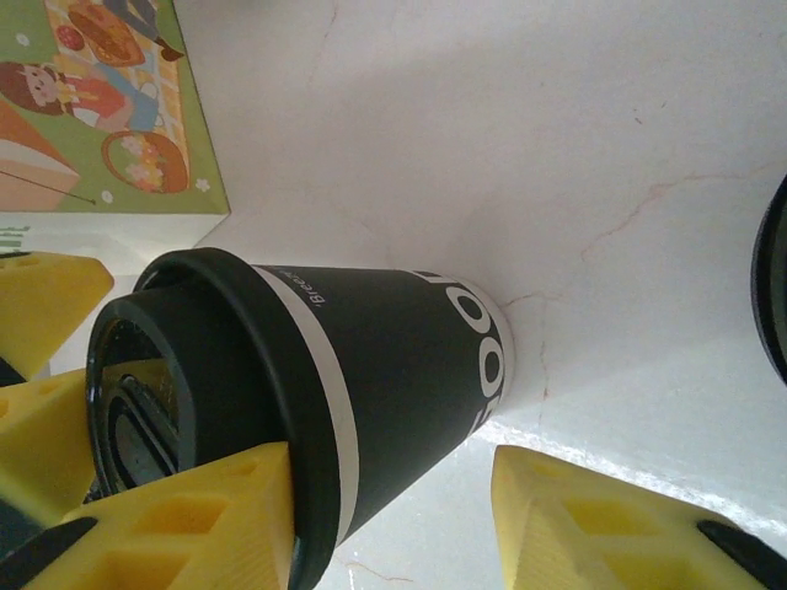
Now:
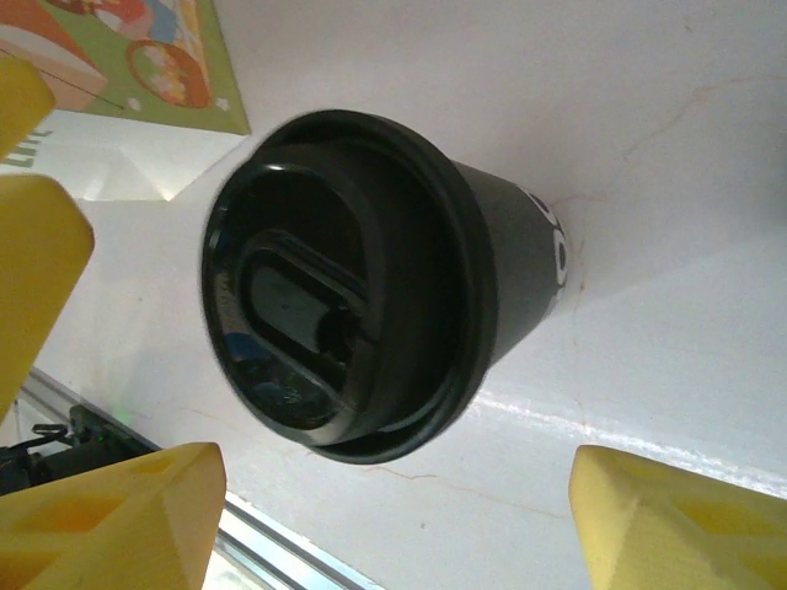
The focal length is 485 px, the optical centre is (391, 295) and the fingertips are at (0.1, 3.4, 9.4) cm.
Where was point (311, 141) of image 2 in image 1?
[163, 285]
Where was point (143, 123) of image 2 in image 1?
[115, 214]
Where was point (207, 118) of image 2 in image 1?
[184, 202]
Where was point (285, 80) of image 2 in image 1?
[258, 160]
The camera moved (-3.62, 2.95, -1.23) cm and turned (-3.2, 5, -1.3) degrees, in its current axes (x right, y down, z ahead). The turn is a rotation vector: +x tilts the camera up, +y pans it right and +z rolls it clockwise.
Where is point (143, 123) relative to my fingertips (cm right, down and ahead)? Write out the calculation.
Match in image 1: (115, 214)
Lens distortion: small
Without the rotation = (115, 214) rotated by (3.2, -5, 1.3) degrees = (55, 173)
Shift in x = 55 − 143 = -88 px
Pixels from centre = 55 − 391 = -336 px
Depth = (focal length × move right − pixels from centre × move ahead) ÷ shift = (485 × (-3.62) − (-336) × (-1.23)) ÷ (-88) = (-1755.7 − 413.28) ÷ (-88) = -2168.98 ÷ (-88) = 24.6 cm
Right of the camera ≈ -12.7 cm
Down from the camera ≈ -8.8 cm
Offset = (right, down, depth) − fingertips = (-12.7, -8.8, 24.6) − (0.1, 3.4, 9.4) = (-12.8, -12.2, 15.2) cm
Between the fingers? no
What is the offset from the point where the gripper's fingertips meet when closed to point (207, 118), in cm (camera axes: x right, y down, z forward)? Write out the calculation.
Match in image 1: (184, 202)
Lens distortion: small
Without the rotation = (184, 202) rotated by (3.2, -5, 1.3) degrees = (131, 163)
Shift in x = 131 − 207 = -76 px
Pixels from centre = 131 − 391 = -260 px
Depth = (focal length × move right − pixels from centre × move ahead) ÷ shift = (485 × (-3.62) − (-260) × (-1.23)) ÷ (-76) = (-1755.7 − 319.8) ÷ (-76) = -2075.5 ÷ (-76) = 27.3 cm
Right of the camera = (x − centre x) × depth ÷ focal length = (207 − 391) × 27.3 ÷ 485 = -10.4 cm
Down from the camera = (y − centre y) × depth ÷ focal length = (118 − 295) × 27.3 ÷ 485 = -10.0 cm
Offset = (right, down, depth) − fingertips = (-10.4, -10.0, 27.3) − (0.1, 3.4, 9.4) = (-10.5, -13.4, 17.9) cm
Between the fingers? no
